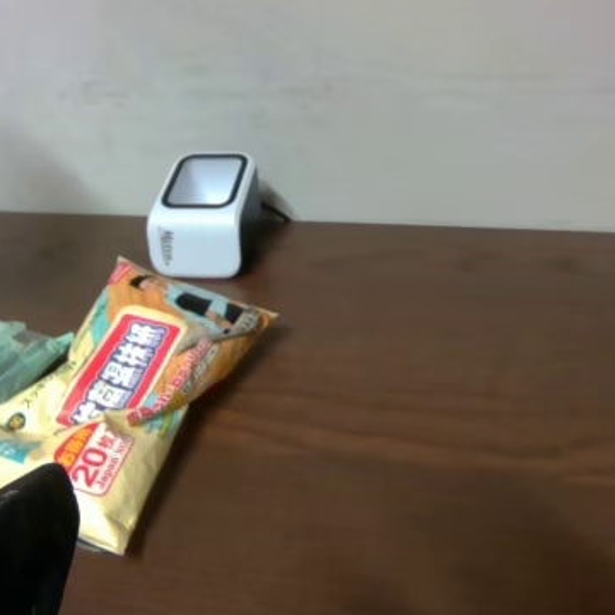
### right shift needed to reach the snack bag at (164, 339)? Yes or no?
No

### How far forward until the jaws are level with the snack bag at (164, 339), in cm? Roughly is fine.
23 centimetres

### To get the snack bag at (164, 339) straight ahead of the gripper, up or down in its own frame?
Down

